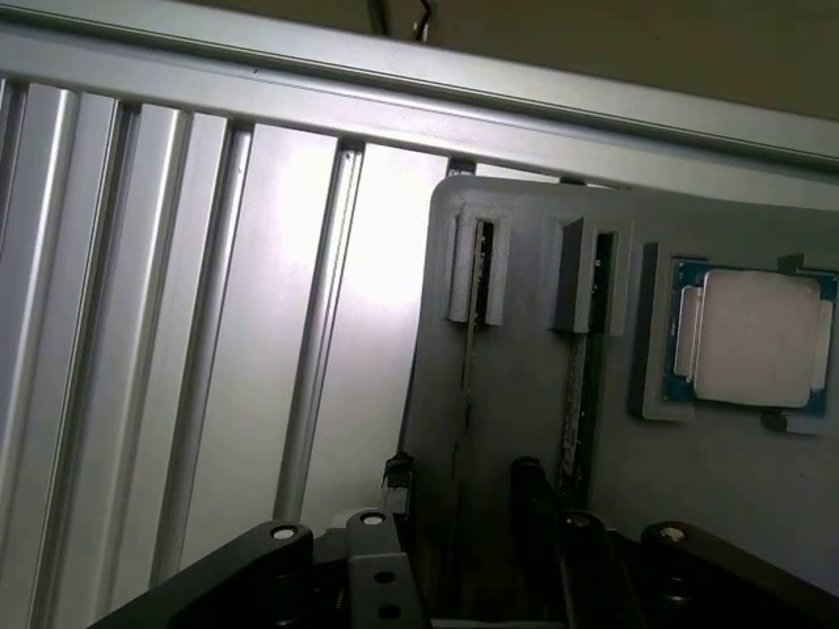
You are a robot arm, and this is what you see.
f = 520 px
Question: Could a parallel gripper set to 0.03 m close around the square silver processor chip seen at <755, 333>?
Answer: no

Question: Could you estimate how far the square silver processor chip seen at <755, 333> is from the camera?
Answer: 15.9 cm

